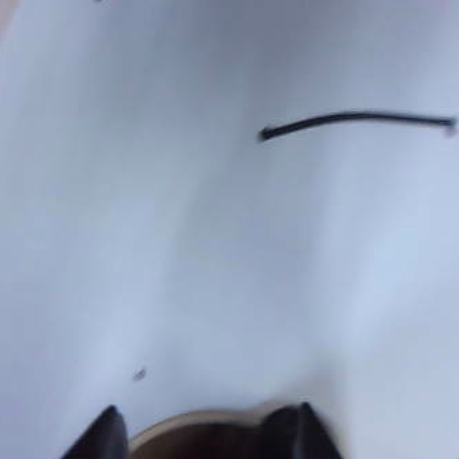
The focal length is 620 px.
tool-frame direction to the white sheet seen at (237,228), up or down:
Down.
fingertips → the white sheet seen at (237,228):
0.162 m.
